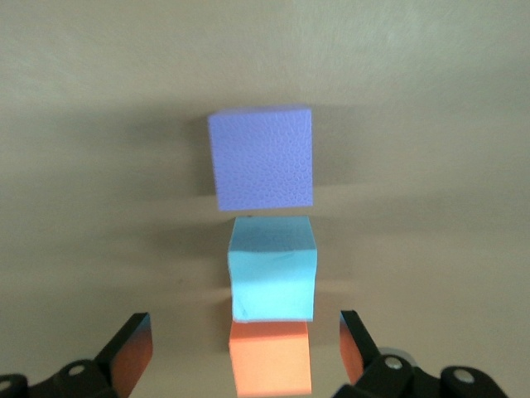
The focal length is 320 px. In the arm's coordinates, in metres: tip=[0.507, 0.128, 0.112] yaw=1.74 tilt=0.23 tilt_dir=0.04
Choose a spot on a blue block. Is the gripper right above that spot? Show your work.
Blue block: pixel (273, 278)
Where the gripper would land: (252, 260)
Error right in the picture ≈ 0.014 m
Error up in the picture ≈ -0.013 m
Picture right, in the arm's axes = (cos(yaw), sin(yaw)) = (cos(1.74), sin(1.74)) = (-0.168, 0.986)
Picture up, in the arm's axes = (-sin(yaw), cos(yaw)) = (-0.986, -0.168)
Move = error right × picture right + error up × picture up = 0.014 × (-0.168, 0.986) + (-0.013) × (-0.986, -0.168) = (0.010, 0.016) m
Goal = tip + move = (0.507, 0.128) + (0.010, 0.016) = (0.517, 0.144) m
Length of the move = √(0.010² + 0.016²) = 0.019 m
Lined up (within 0.02 m)? 0.019 < 0.02, so yes
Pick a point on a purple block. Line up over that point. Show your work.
Purple block: pixel (262, 158)
Where the gripper would land: (252, 260)
Error right in the picture ≈ 0.007 m
Error up in the picture ≈ 0.071 m
Picture right, in the arm's axes = (cos(yaw), sin(yaw)) = (cos(1.74), sin(1.74)) = (-0.168, 0.986)
Picture up, in the arm's axes = (-sin(yaw), cos(yaw)) = (-0.986, -0.168)
Move = error right × picture right + error up × picture up = 0.007 × (-0.168, 0.986) + 0.071 × (-0.986, -0.168) = (-0.071, -0.005) m
Goal = tip + move = (0.507, 0.128) + (-0.071, -0.005) = (0.436, 0.123) m
Length of the move = √((-0.071)² + (-0.005)²) = 0.071 m
Lined up to begin with (within 0.02 m)? 0.071 ≥ 0.02, so no
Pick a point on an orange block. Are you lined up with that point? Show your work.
Orange block: pixel (270, 359)
Where the gripper would land: (252, 260)
Error right in the picture ≈ 0.011 m
Error up in the picture ≈ -0.090 m
Picture right, in the arm's axes = (cos(yaw), sin(yaw)) = (cos(1.74), sin(1.74)) = (-0.168, 0.986)
Picture up, in the arm's axes = (-sin(yaw), cos(yaw)) = (-0.986, -0.168)
Move = error right × picture right + error up × picture up = 0.011 × (-0.168, 0.986) + (-0.090) × (-0.986, -0.168) = (0.087, 0.026) m
Goal = tip + move = (0.507, 0.128) + (0.087, 0.026) = (0.594, 0.154) m
Length of the move = √(0.087² + 0.026²) = 0.091 m
Lined up (within 0.02 m)? 0.091 ≥ 0.02, so no
